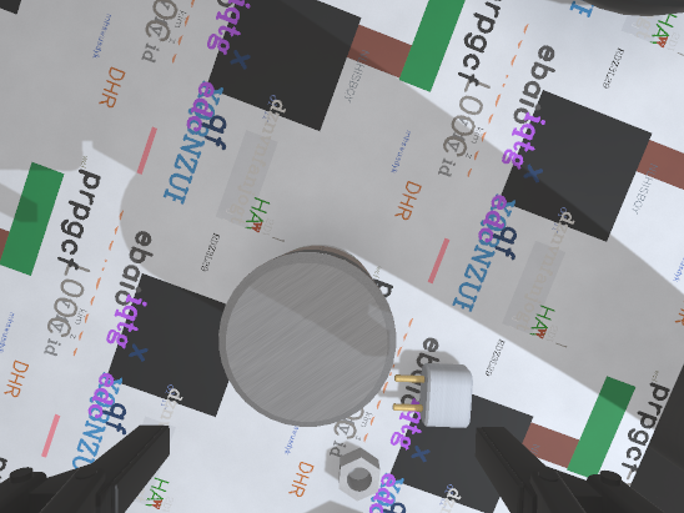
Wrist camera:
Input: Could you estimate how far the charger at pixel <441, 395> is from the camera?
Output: 26.9 centimeters
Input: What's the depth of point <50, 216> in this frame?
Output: 28.5 centimeters
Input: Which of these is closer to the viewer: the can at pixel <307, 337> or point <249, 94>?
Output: the can at pixel <307, 337>
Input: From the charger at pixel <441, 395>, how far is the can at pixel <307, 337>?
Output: 12.8 centimeters
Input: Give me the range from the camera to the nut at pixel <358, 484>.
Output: 29.0 centimeters
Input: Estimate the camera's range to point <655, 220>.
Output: 28.7 centimeters
